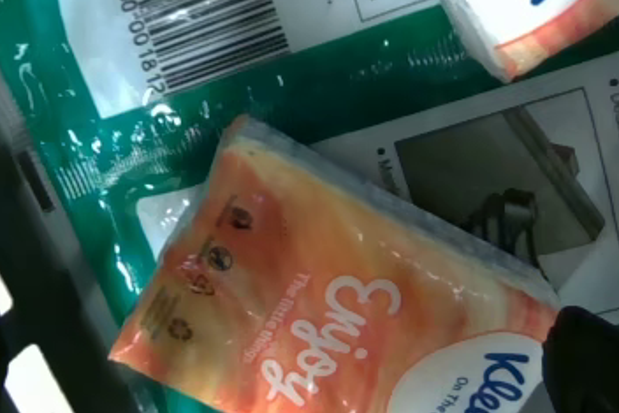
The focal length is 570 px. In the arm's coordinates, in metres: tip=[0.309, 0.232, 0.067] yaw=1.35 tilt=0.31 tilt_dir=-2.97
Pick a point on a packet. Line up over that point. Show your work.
Packet: at (345, 322)
Spot straight below the gripper: (270, 311)
Offset right in the image ~ 0.014 m
Offset up in the image ~ -0.001 m
Image right, in the arm's axes = (cos(yaw), sin(yaw)) = (cos(1.35), sin(1.35)) = (0.219, 0.976)
Image up, in the arm's axes = (-sin(yaw), cos(yaw)) = (-0.976, 0.219)
Move = offset right * image right + offset up * image up = 0.014 * (0.219, 0.976) + (-0.001) * (-0.976, 0.219) = (0.004, 0.013) m
Goal = tip + move = (0.309, 0.232) + (0.004, 0.013) = (0.313, 0.245) m
Distance to move = sqrt(0.004**2 + 0.013**2) = 0.014 m
Lined up to begin with (within 0.02 m)? 0.014 < 0.02, so yes
